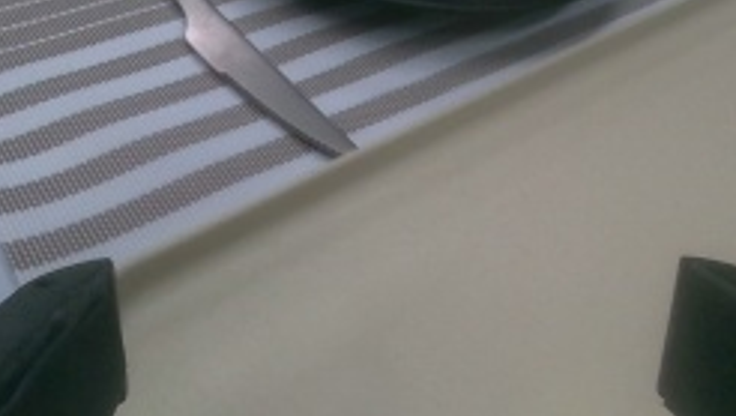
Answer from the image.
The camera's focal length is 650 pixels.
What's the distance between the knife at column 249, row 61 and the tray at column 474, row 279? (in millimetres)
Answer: 120 millimetres
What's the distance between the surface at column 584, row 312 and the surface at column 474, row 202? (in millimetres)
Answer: 50 millimetres
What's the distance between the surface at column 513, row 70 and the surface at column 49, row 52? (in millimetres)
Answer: 181 millimetres
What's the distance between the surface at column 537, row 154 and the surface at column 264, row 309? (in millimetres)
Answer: 117 millimetres
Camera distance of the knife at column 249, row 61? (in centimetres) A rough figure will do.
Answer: 25 centimetres
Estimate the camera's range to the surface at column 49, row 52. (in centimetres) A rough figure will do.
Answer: 24 centimetres
